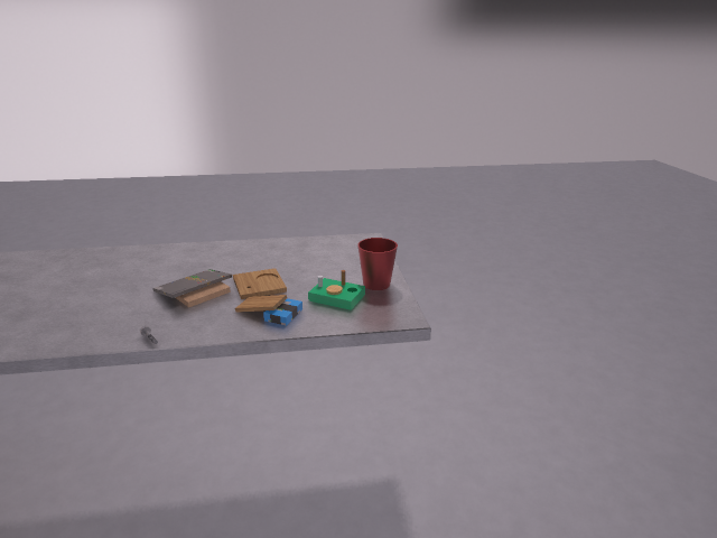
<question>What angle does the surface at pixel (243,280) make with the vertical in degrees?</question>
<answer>90</answer>
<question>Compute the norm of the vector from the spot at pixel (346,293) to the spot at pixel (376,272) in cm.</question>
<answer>8.4</answer>
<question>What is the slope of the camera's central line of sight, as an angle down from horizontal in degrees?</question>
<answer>25</answer>
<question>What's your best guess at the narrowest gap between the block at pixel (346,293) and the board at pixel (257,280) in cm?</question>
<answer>6.3</answer>
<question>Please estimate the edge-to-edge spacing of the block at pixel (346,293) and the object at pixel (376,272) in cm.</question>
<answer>2.3</answer>
